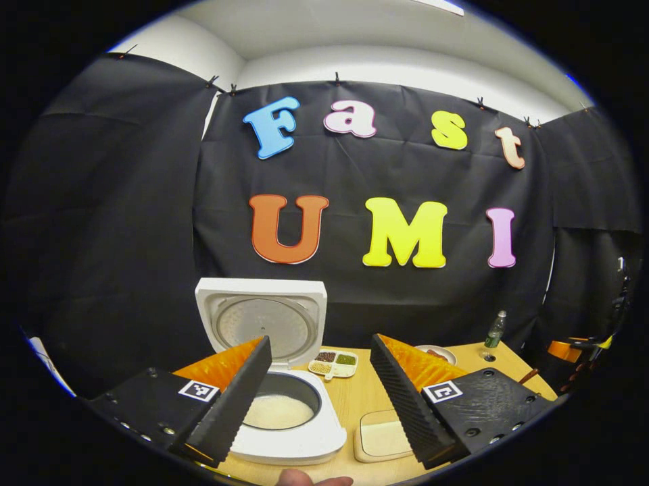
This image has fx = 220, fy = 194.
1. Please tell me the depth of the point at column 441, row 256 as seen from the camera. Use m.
I'd estimate 0.74 m.
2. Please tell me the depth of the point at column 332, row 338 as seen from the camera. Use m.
I'd estimate 0.77 m.
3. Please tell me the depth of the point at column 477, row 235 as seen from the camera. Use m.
I'd estimate 0.71 m.
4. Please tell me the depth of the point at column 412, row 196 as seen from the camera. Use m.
I'd estimate 0.75 m.
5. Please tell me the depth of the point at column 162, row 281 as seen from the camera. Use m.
I'd estimate 0.62 m.
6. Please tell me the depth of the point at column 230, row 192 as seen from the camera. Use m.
I'd estimate 0.79 m.
